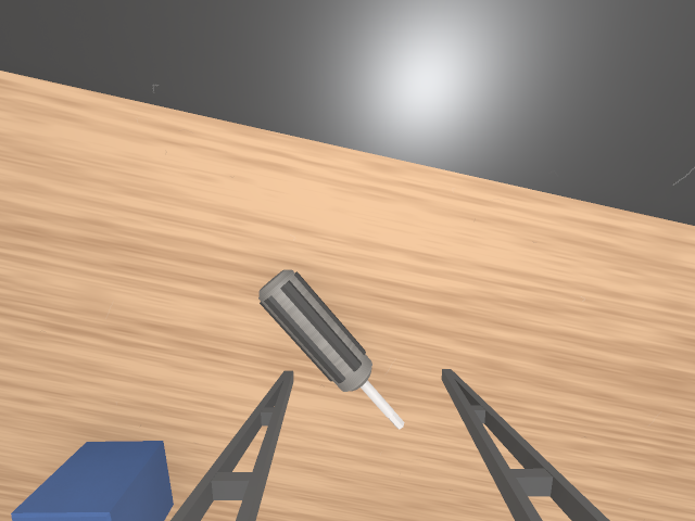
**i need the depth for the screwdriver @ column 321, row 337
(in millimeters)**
160

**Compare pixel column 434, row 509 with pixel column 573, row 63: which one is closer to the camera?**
pixel column 573, row 63

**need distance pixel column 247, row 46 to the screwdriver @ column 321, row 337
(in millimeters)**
146

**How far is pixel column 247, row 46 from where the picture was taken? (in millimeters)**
155

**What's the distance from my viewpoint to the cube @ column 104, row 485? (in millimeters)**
168

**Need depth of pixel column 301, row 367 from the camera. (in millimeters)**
188

